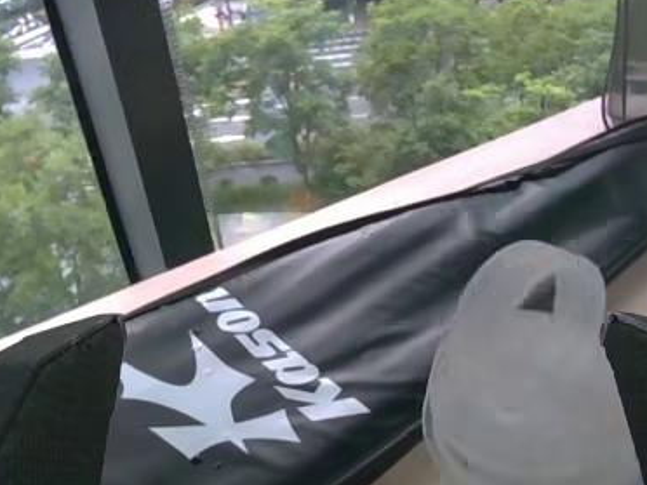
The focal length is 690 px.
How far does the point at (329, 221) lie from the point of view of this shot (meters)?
0.553 m
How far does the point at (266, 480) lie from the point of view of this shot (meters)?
0.325 m
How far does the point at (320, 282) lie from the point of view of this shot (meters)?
0.450 m
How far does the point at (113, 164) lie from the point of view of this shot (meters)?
0.803 m
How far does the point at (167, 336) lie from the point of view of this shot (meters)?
0.422 m
